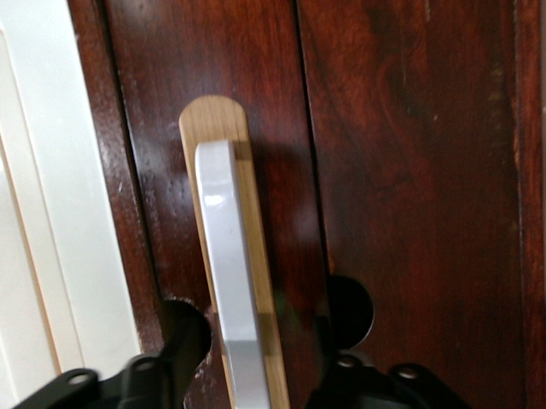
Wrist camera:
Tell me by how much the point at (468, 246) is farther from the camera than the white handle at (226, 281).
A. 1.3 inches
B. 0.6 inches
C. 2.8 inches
A.
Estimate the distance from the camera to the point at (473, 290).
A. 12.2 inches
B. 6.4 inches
B.
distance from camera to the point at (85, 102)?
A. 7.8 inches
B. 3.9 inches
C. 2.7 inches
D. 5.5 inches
D.
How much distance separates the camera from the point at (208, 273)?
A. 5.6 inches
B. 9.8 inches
A.
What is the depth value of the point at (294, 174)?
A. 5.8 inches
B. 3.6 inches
A.
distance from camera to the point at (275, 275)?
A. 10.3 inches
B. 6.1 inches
B.
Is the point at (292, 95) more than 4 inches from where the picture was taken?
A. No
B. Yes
B.
